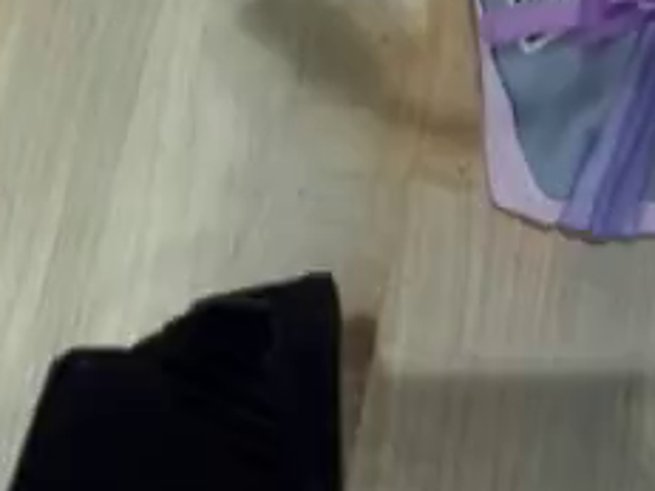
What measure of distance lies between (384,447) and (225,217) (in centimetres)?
8.4

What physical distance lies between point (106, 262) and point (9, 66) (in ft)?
0.250

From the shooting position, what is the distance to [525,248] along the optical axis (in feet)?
0.983

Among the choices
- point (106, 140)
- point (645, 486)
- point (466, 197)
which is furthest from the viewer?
point (106, 140)

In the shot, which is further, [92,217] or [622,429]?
[92,217]

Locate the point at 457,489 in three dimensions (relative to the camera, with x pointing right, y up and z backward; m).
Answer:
(0.036, -0.068, -0.289)

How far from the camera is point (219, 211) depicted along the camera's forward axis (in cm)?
31.8

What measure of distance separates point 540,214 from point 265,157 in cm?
8.7

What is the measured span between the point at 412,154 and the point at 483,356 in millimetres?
64

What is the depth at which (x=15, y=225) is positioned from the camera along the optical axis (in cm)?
32.8

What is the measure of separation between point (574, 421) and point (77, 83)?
0.612 ft

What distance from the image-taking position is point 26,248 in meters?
0.326

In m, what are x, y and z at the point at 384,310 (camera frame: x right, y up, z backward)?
(0.017, -0.019, -0.303)

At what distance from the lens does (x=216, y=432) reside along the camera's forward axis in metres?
0.141

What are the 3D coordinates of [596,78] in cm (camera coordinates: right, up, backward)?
(6.3, 3.9, -24.0)

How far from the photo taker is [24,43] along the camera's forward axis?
0.341m

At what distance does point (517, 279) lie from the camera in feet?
0.978

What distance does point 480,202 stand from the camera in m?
0.305

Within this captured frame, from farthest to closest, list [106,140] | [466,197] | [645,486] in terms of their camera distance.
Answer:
[106,140] → [466,197] → [645,486]

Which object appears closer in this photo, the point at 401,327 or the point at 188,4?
the point at 401,327

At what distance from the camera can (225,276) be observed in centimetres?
31.3

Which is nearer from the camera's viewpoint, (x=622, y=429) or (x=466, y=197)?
(x=622, y=429)

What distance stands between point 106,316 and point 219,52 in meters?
0.090
